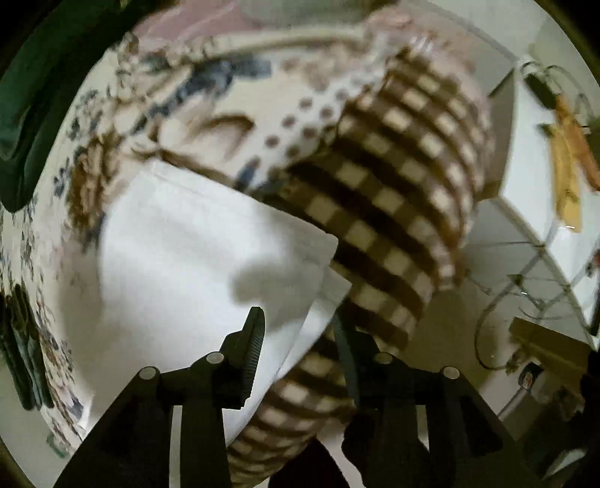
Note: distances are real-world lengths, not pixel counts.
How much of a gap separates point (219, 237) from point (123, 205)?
3.55 inches

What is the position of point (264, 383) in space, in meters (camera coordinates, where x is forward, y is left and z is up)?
(0.130, 0.022, -0.084)

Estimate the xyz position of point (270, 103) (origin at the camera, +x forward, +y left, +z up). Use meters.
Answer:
(0.129, 0.019, 0.099)

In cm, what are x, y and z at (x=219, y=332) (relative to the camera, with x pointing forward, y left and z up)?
(13.4, 5.0, -5.1)

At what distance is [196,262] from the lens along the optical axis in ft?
0.449

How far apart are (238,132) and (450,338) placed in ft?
2.239

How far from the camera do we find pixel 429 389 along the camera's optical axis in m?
0.063

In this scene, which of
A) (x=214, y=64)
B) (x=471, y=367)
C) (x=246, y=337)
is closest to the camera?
(x=246, y=337)

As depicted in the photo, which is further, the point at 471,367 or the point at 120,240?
the point at 471,367

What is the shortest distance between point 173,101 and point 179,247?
0.400 feet

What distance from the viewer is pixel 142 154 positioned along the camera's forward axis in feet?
0.453

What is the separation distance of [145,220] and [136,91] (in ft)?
0.474

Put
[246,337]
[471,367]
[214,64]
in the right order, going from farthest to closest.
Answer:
[471,367] → [214,64] → [246,337]

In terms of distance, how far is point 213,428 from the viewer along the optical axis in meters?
0.048

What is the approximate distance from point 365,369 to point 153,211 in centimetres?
16.0

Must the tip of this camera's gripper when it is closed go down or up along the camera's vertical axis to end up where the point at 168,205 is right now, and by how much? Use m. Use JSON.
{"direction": "up", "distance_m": 0.068}

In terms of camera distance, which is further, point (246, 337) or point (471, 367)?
point (471, 367)

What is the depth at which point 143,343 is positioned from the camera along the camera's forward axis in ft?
0.452

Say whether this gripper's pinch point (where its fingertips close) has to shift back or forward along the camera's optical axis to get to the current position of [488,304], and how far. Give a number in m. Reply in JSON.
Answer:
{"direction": "forward", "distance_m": 0.367}

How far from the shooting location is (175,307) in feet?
0.448

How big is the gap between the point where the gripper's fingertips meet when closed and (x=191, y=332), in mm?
75

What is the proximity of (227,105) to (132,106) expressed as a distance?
110 millimetres

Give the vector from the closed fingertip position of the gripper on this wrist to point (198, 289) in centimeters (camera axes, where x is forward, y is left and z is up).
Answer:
(0.7, 6.5, 1.3)

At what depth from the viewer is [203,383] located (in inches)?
2.54

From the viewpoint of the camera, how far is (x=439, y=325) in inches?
20.50

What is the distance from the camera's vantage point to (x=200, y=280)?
0.447ft

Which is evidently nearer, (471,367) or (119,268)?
(119,268)
